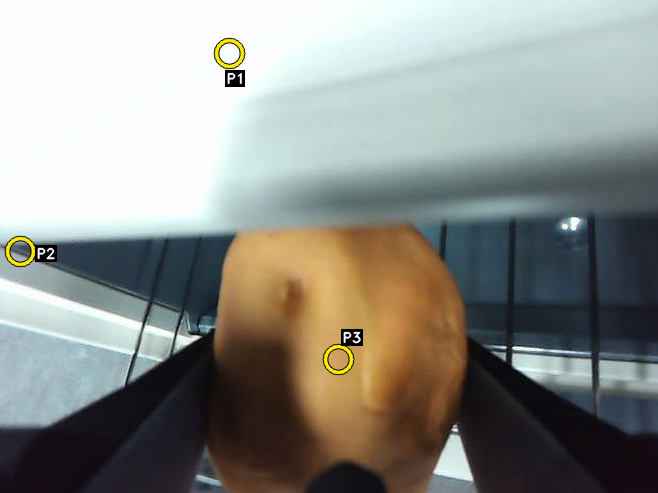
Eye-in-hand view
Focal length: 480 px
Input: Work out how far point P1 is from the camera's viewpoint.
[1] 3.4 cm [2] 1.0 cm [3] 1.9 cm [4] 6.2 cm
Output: 4
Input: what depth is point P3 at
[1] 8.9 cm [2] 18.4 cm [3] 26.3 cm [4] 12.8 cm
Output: 1
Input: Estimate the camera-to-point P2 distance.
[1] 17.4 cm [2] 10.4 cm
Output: 1
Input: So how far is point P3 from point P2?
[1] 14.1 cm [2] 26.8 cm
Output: 1
